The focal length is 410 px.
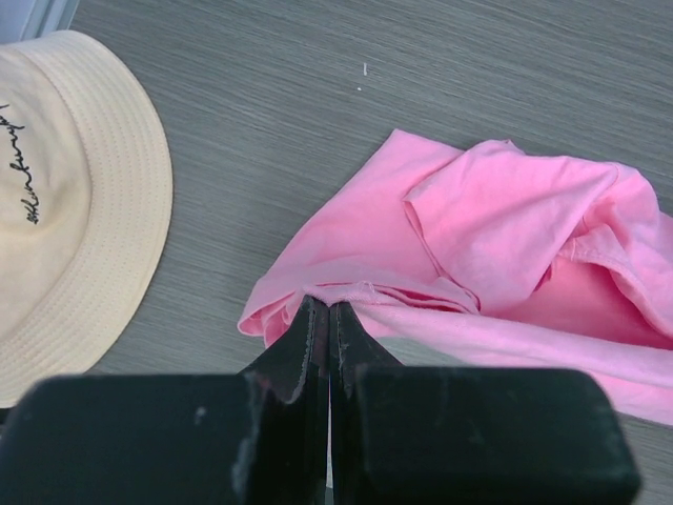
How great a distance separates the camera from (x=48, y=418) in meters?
0.032

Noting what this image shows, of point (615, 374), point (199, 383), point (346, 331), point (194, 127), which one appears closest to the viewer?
point (199, 383)

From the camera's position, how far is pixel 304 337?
0.100 meters

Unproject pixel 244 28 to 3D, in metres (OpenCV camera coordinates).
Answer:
(-0.077, -0.188, 0.341)

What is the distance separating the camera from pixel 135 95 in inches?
12.96

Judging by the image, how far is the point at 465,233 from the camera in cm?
30.8

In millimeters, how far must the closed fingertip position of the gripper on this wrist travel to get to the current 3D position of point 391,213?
176

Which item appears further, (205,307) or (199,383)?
(205,307)

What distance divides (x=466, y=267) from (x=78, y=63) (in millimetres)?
332

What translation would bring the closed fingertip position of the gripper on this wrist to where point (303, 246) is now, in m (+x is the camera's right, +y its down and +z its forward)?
(-0.021, -0.024, 0.147)

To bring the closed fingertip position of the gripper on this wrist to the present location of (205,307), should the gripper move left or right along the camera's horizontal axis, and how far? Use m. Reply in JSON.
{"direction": "left", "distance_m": 0.102}

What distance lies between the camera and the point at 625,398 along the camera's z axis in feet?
0.972

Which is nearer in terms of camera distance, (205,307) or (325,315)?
(325,315)

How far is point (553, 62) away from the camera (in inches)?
13.67

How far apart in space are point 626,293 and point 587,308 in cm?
2.8

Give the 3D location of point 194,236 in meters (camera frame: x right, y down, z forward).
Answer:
(-0.115, -0.015, 0.331)

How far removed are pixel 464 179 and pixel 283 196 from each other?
141 mm

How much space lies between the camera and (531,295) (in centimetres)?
30.8

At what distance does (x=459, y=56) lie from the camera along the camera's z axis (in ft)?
1.132

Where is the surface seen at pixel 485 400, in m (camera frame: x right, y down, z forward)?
(0.012, 0.012, 0.033)

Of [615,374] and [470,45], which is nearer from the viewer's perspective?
[615,374]

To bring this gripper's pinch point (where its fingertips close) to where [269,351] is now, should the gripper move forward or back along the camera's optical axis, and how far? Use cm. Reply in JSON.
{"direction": "back", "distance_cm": 5.8}

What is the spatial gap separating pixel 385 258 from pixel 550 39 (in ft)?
0.788

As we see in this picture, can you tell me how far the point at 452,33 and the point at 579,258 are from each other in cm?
21.1

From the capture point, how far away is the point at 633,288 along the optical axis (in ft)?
0.941

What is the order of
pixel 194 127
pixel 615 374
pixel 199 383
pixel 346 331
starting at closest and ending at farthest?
pixel 199 383
pixel 346 331
pixel 615 374
pixel 194 127

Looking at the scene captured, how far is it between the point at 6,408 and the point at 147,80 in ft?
0.916
